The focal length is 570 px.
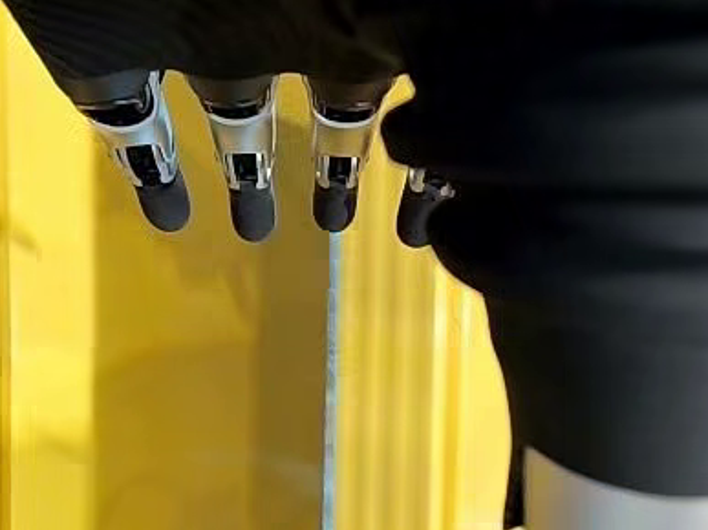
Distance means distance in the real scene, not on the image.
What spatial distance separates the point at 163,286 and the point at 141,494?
0.189 metres

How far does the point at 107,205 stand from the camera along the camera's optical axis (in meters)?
0.472

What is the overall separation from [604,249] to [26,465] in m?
0.446

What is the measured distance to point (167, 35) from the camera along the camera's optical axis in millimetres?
84

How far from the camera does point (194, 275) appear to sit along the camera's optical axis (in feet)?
1.801

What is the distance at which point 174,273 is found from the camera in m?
0.527

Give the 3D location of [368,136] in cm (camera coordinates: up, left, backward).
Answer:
(3.2, -0.3, -15.3)

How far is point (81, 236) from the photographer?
0.448 m

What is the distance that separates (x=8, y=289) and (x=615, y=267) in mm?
440

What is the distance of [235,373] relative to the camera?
1.925 ft

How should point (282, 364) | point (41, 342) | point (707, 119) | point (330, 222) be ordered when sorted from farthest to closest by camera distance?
point (282, 364) → point (41, 342) → point (330, 222) → point (707, 119)

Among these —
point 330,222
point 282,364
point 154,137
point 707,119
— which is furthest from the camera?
point 282,364

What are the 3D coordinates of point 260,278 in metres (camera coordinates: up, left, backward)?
(-0.015, 0.105, -0.642)

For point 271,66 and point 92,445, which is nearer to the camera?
point 271,66

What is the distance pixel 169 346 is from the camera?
510 mm

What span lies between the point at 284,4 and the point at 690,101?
0.146ft

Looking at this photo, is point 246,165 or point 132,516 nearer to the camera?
point 246,165

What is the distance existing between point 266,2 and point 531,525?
0.235 ft

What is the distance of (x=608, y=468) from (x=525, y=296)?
0.020 m

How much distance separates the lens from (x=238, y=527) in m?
0.569

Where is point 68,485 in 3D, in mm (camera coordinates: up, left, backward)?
(-171, 223, -408)

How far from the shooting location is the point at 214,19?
0.080 meters

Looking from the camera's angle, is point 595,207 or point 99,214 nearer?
point 595,207
